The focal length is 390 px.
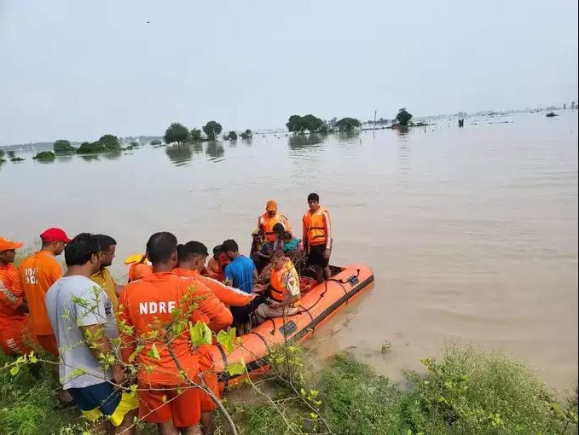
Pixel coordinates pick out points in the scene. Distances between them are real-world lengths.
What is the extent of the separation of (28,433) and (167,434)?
1109 mm

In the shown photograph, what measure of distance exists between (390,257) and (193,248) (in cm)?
554

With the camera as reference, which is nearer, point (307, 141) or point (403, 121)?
point (307, 141)

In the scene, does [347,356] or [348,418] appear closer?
[348,418]

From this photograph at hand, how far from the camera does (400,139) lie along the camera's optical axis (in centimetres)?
3844

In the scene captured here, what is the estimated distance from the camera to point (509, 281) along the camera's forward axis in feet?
19.8

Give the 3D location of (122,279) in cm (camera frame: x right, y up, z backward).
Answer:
(-317, -117, -734)

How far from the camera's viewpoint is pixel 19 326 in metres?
3.19

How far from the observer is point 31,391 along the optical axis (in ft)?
9.67

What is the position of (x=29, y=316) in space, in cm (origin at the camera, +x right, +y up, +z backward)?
(-209, -79, -312)

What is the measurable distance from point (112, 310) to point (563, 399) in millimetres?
3731

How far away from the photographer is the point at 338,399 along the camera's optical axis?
10.2ft

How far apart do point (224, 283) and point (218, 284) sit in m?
0.43

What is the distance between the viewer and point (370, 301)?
5.71m

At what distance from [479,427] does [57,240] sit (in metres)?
3.21

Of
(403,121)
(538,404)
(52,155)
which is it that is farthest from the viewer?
(403,121)

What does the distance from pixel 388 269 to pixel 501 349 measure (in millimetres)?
2730

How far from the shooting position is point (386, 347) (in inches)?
177

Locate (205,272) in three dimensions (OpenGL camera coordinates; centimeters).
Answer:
(-104, -68, -475)

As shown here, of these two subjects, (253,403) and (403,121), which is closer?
(253,403)

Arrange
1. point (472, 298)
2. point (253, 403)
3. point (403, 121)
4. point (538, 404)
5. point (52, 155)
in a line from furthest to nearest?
point (403, 121) → point (52, 155) → point (472, 298) → point (253, 403) → point (538, 404)

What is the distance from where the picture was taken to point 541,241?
7.36 meters

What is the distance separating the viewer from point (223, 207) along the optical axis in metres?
13.1
